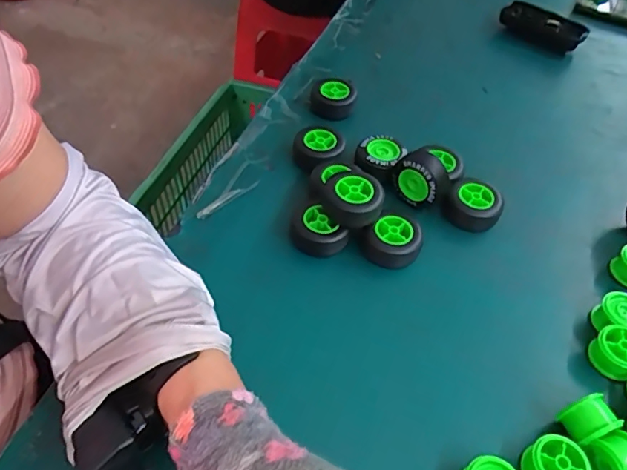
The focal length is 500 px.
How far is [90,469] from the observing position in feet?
0.806

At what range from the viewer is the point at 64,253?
318 millimetres

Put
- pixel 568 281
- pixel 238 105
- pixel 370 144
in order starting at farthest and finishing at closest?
1. pixel 238 105
2. pixel 370 144
3. pixel 568 281

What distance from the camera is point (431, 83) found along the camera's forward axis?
0.617m

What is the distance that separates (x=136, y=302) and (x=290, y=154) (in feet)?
0.780

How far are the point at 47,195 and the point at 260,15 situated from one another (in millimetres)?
1095

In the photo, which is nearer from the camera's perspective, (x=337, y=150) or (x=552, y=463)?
(x=552, y=463)

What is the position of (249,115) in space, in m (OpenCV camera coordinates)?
(-0.143, -0.270, 1.115)

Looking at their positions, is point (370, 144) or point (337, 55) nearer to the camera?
point (370, 144)

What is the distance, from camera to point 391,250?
388 millimetres

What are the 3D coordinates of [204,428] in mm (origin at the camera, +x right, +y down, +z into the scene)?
(-50, 90, 229)

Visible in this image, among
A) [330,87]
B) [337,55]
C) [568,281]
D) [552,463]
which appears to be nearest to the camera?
[552,463]

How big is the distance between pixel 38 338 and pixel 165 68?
67.43 inches

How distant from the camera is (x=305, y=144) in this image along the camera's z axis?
46.8cm

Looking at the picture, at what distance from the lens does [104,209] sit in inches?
13.40

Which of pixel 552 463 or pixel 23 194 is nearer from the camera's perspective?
pixel 552 463

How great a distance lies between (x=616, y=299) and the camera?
0.371 meters

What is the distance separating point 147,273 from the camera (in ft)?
1.009

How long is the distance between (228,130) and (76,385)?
897 mm

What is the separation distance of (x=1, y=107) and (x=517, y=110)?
548mm

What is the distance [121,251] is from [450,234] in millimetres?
267

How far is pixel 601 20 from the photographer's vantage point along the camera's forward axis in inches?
29.06

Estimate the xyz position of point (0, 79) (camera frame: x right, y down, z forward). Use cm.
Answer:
(-17.2, -8.5, 27.2)
